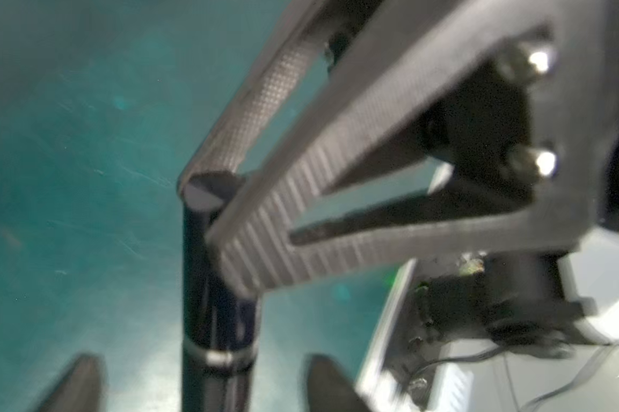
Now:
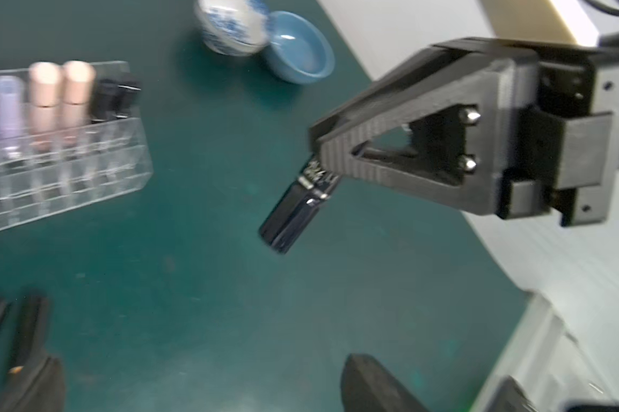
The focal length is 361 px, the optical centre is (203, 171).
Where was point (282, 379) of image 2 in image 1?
hidden
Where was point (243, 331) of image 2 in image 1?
[137, 289]
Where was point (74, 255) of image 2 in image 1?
out of view
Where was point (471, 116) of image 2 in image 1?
moved
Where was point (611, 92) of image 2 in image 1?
out of view
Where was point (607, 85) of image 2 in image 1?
out of view
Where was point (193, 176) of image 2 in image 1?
[26, 105]
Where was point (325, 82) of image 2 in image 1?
out of view
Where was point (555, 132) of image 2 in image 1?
moved
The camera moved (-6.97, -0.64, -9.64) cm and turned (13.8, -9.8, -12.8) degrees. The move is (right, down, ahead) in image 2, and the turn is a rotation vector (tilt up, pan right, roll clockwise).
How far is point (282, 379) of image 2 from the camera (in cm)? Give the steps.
In image 1: hidden, so can't triangulate
Estimated depth ≈ 35.0 cm
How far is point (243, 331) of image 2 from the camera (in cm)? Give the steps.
In image 1: (137, 289)
Lens distortion: small, but non-square pixels can throw off triangulation
Estimated depth ≈ 35.4 cm
